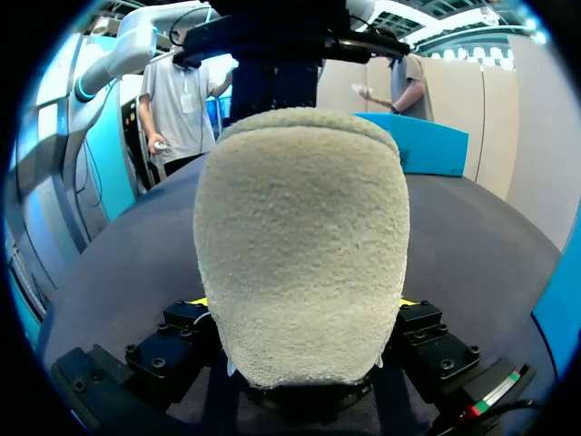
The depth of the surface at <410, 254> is 17.4 cm.
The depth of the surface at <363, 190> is 4.9 cm.
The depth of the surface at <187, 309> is 6.6 cm.
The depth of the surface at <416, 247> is 18.2 cm.
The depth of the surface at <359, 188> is 4.9 cm.
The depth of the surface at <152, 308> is 11.8 cm.
